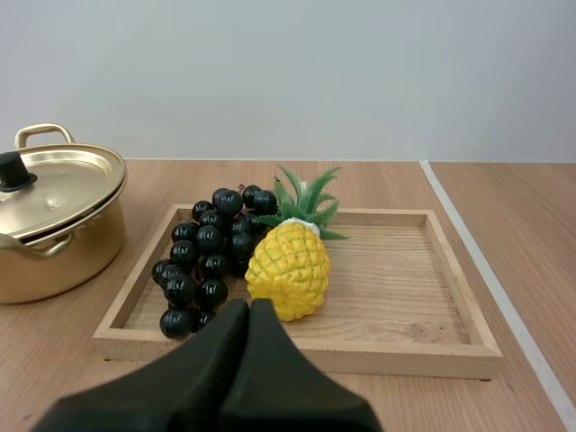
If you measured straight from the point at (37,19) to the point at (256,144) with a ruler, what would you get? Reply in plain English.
Looks like 11.2 inches.
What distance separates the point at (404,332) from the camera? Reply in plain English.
The point at (404,332) sits about 9.7 inches away.
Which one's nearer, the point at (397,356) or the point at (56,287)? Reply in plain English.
The point at (397,356) is closer to the camera.
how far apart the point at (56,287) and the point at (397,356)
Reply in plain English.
About 10.5 inches, straight-line.
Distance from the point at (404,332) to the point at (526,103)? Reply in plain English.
About 13.8 inches apart.
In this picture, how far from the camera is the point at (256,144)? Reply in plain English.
Maybe 18.7 inches.
